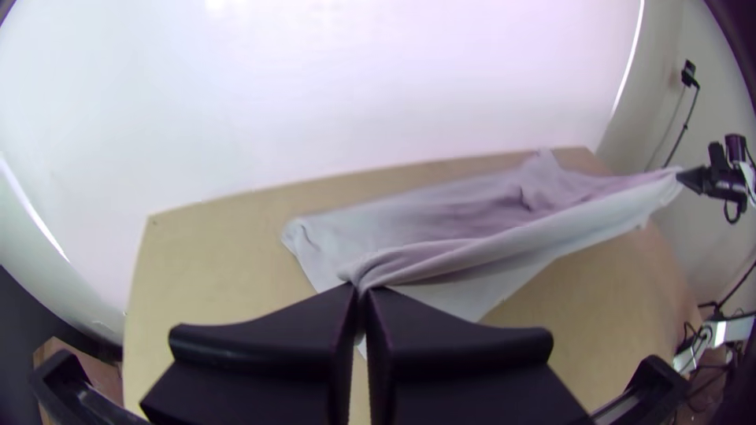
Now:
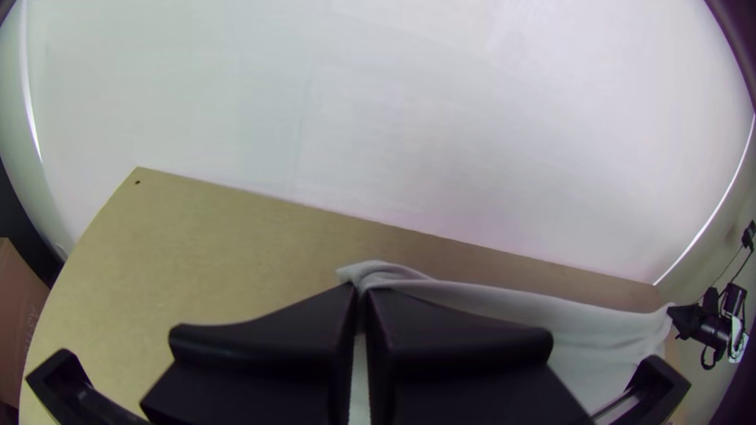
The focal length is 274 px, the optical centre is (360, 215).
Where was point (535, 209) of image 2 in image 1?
[387, 134]
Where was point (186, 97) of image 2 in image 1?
[166, 163]
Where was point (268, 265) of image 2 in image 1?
[241, 226]
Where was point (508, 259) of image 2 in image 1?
[384, 171]
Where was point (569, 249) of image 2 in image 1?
[443, 147]
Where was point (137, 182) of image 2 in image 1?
[154, 223]
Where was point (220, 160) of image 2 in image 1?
[197, 188]
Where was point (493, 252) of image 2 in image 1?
[371, 171]
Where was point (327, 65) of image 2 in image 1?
[227, 119]
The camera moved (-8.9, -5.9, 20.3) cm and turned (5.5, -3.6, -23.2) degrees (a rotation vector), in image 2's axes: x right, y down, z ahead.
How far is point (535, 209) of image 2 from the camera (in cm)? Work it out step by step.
Same point in image 1: (387, 134)
Lens distortion: too large to triangulate
Depth by eye: about 28.6 cm
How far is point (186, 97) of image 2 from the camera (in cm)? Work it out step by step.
Same point in image 1: (166, 163)
Lens distortion: too large to triangulate
Depth by eye: about 20.3 cm
